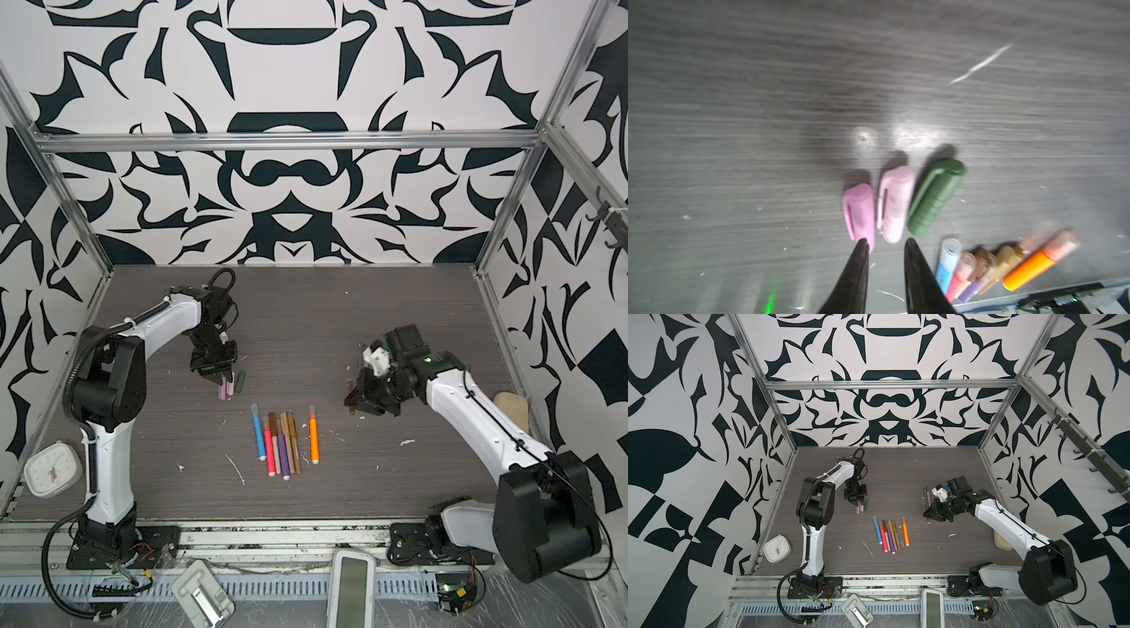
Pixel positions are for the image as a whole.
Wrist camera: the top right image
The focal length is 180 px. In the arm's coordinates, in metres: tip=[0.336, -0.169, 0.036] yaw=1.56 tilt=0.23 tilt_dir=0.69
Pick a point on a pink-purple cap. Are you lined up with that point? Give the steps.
Pink-purple cap: pixel (860, 215)
Spot straight below the gripper: (879, 221)
Offset right in the image ≈ -0.011 m
Offset up in the image ≈ 0.012 m
Image right, in the arm's axes = (cos(yaw), sin(yaw)) = (cos(1.56), sin(1.56)) = (0.011, 1.000)
Image up, in the arm's axes = (-sin(yaw), cos(yaw)) = (-1.000, 0.011)
Move = offset right × image right + offset up × image up = -0.011 × (0.011, 1.000) + 0.012 × (-1.000, 0.011) = (-0.012, -0.011) m
Goal = tip + move = (0.336, -0.169) + (-0.012, -0.011) = (0.324, -0.180) m
Length of the move = √((-0.012)² + (-0.011)²) = 0.016 m
Lined up (within 0.02 m)? 0.016 < 0.02, so yes
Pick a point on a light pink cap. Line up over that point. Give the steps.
Light pink cap: pixel (894, 203)
Spot straight below the gripper: (879, 221)
Offset right in the image ≈ 0.008 m
Offset up in the image ≈ 0.019 m
Image right, in the arm's axes = (cos(yaw), sin(yaw)) = (cos(1.56), sin(1.56)) = (0.011, 1.000)
Image up, in the arm's axes = (-sin(yaw), cos(yaw)) = (-1.000, 0.011)
Move = offset right × image right + offset up × image up = 0.008 × (0.011, 1.000) + 0.019 × (-1.000, 0.011) = (-0.019, 0.008) m
Goal = tip + move = (0.336, -0.169) + (-0.019, 0.008) = (0.317, -0.161) m
Length of the move = √((-0.019)² + 0.008²) = 0.021 m
Lined up before the move (within 0.02 m)? 0.021 ≥ 0.02, so no
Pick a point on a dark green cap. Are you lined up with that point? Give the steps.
Dark green cap: pixel (934, 195)
Spot straight below the gripper: (879, 221)
Offset right in the image ≈ 0.031 m
Offset up in the image ≈ 0.019 m
Image right, in the arm's axes = (cos(yaw), sin(yaw)) = (cos(1.56), sin(1.56)) = (0.011, 1.000)
Image up, in the arm's axes = (-sin(yaw), cos(yaw)) = (-1.000, 0.011)
Move = offset right × image right + offset up × image up = 0.031 × (0.011, 1.000) + 0.019 × (-1.000, 0.011) = (-0.019, 0.031) m
Goal = tip + move = (0.336, -0.169) + (-0.019, 0.031) = (0.317, -0.138) m
Length of the move = √((-0.019)² + 0.031²) = 0.036 m
Lined up (within 0.02 m)? 0.036 ≥ 0.02, so no
